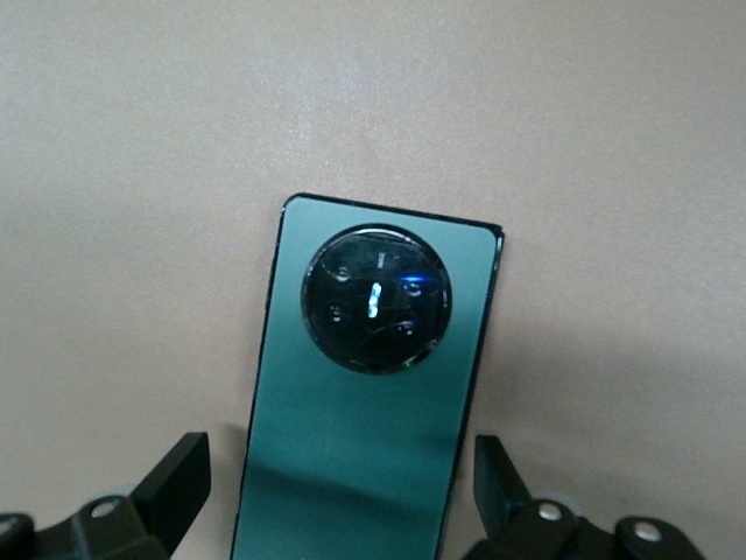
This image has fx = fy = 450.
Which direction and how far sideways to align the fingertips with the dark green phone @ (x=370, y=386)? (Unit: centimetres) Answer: right: 0.9
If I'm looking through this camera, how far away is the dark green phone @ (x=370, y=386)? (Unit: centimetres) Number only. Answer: 14.8
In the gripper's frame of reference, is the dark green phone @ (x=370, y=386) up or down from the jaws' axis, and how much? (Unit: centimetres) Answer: up: 2.7
